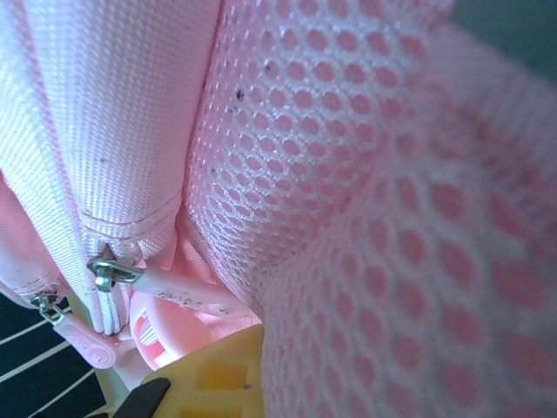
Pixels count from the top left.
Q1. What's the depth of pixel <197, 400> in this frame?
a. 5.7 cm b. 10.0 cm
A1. a.

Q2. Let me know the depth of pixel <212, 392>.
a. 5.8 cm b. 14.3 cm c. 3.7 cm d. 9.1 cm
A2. a.

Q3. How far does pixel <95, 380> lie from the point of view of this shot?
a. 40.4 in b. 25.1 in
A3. b.

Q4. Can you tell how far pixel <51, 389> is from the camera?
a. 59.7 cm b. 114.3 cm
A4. a.

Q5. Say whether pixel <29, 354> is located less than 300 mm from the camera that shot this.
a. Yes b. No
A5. b.

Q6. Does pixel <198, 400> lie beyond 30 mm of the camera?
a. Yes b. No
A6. a.

